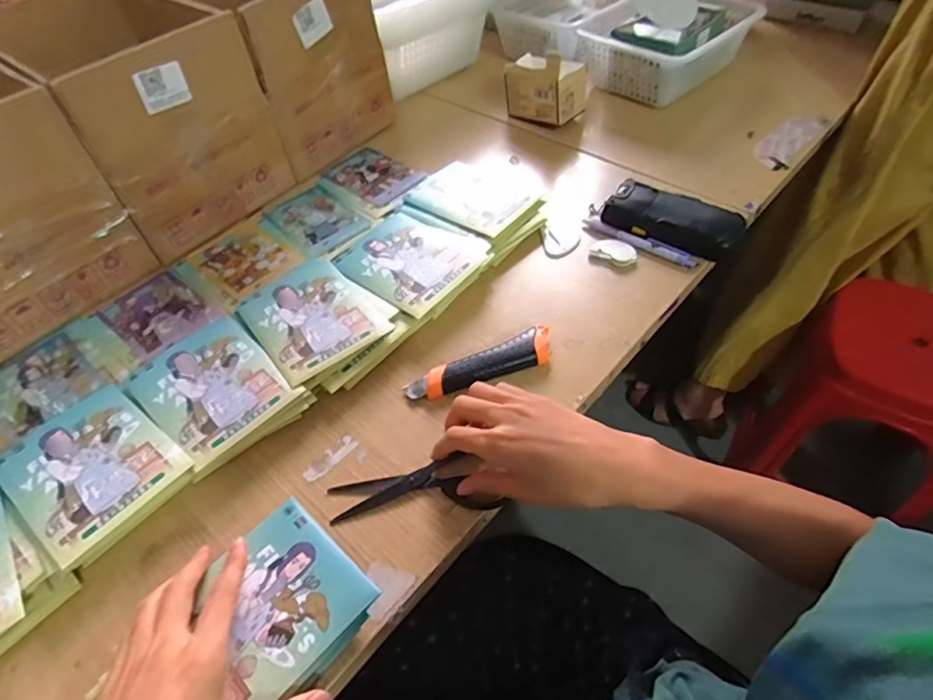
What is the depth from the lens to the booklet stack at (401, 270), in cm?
60.2
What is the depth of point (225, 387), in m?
0.49
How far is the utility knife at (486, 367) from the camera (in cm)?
52.2
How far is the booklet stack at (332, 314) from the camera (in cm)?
55.5
